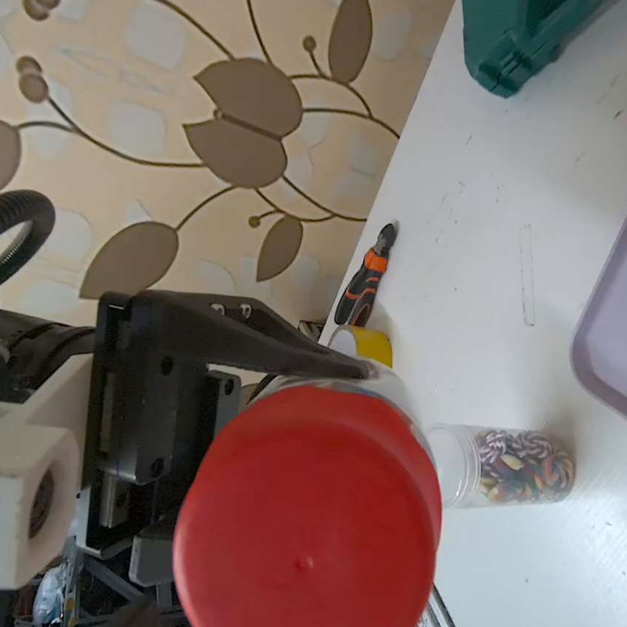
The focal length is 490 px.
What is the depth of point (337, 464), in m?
0.117
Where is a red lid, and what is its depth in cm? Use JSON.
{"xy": [311, 509], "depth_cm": 11.6}
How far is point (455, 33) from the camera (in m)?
0.577
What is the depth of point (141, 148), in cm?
62.5
